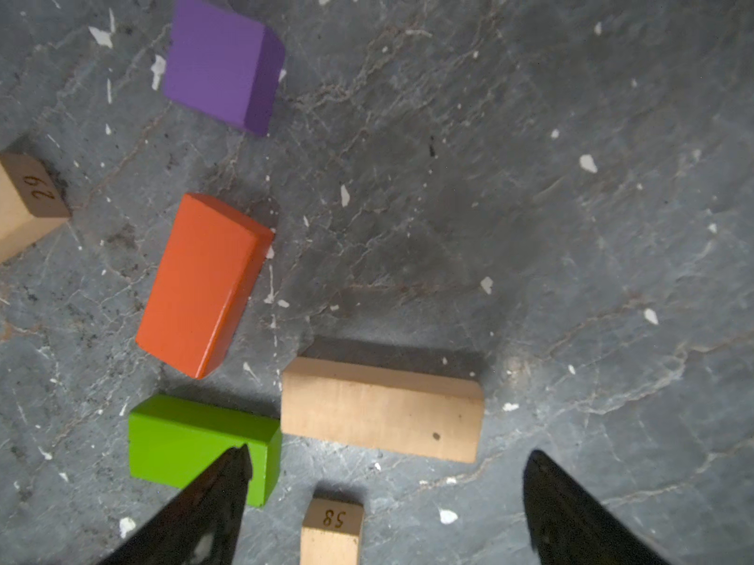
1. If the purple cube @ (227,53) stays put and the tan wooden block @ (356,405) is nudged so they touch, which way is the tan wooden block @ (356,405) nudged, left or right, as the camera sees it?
left
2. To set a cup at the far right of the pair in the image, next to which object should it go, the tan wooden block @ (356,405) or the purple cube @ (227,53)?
the tan wooden block
